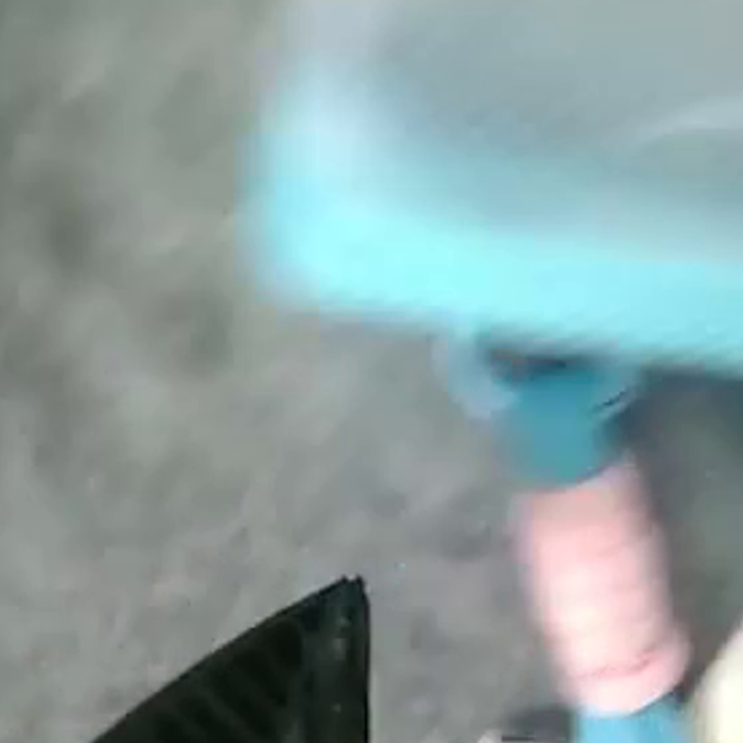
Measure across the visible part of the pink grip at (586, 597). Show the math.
True size ~ 1.7 cm
Endpoints: (534, 611), (664, 577)
Size in the image = sqrt((664 - 534)**2 + (611 - 577)**2) = 134 px
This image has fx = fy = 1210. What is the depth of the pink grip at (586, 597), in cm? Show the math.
Distance from the camera = focal length * true size / size in the image = 1210 * 1.7 / 134 = 15.4 cm
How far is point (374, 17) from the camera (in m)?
0.124
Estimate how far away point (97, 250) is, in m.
0.139
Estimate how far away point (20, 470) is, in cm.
15.8
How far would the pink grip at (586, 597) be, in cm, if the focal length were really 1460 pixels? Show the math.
Distance from the camera = focal length * true size / size in the image = 1460 * 1.7 / 134 = 18.5 cm
